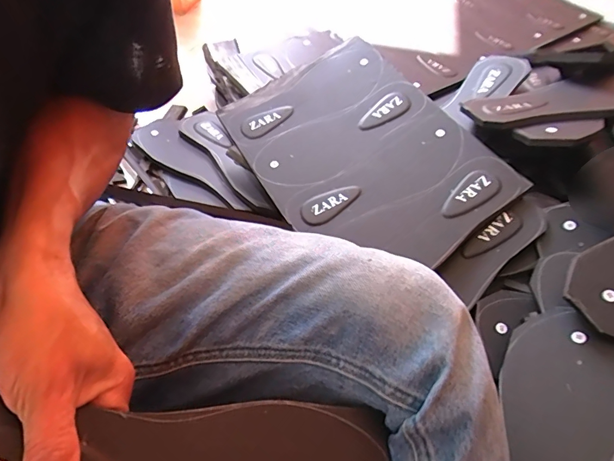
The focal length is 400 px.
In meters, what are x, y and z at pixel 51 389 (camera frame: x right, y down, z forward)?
(-0.125, 0.077, 0.191)

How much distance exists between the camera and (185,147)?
2.041ft

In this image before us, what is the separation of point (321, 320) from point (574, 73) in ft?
1.86

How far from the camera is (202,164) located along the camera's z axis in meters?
0.60

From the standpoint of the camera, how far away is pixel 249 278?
0.938ft

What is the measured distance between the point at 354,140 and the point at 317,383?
36.3 centimetres

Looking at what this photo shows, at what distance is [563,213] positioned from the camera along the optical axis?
45.7 cm

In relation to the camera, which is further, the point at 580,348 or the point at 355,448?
the point at 580,348

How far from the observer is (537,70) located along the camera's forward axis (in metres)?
0.62

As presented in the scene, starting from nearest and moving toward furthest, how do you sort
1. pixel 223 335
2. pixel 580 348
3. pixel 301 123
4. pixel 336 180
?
1. pixel 223 335
2. pixel 580 348
3. pixel 336 180
4. pixel 301 123

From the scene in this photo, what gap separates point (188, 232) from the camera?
1.090 ft

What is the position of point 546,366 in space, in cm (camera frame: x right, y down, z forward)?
(22.8, 12.9, 39.2)

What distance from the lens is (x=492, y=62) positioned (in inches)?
22.94

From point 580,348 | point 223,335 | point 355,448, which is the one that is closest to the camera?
point 355,448

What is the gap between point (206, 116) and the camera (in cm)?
67.5

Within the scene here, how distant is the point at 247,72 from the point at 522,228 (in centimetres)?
46.9

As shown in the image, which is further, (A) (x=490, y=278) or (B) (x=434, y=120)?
(B) (x=434, y=120)

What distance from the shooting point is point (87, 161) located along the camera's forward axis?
28.9 centimetres

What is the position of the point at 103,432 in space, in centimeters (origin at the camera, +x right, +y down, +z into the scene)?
(-10.9, 10.8, 21.1)

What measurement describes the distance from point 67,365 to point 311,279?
148mm

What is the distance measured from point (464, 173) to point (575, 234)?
134mm

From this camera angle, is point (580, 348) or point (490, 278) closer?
point (580, 348)

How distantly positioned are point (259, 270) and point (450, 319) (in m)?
0.13
